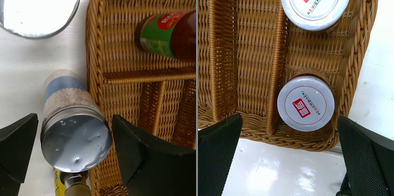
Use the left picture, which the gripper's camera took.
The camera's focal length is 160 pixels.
I want to know how far the silver curve at <30, 18> is from the camera. I need it in centimeters. Leave out the unit.
Answer:
9.0
Fingertips to the shaker at <76, 141>, what's the distance? I need it in centimeters. Leave out the unit.
Answer:
3.2
What lateral offset separates the silver curve at <30, 18> from the gripper's fingertips? I need it in centimeters. Leave out the unit. Use signs: + is left.
Answer:
2.3
